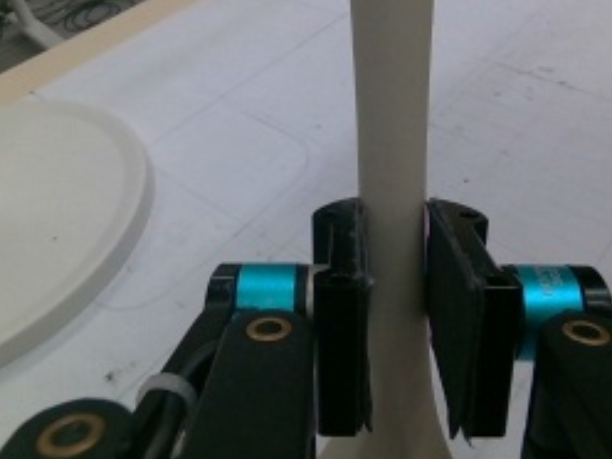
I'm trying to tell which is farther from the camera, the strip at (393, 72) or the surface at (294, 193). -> The surface at (294, 193).
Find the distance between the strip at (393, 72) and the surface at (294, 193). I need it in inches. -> Estimated: 7.9 inches.
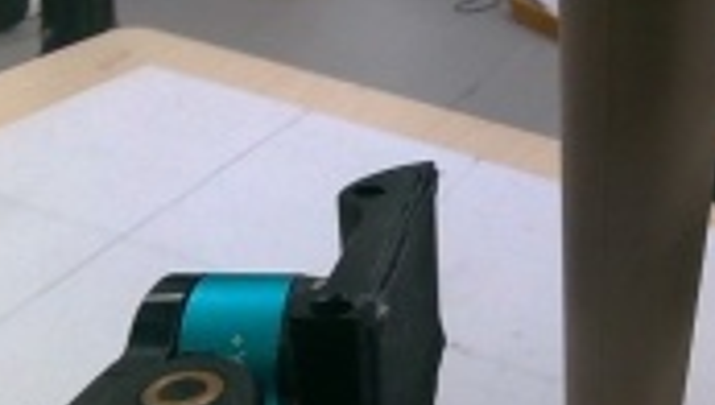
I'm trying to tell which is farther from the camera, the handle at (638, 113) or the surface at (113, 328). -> The surface at (113, 328).
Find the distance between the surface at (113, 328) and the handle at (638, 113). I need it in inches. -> Estimated: 14.5 inches.
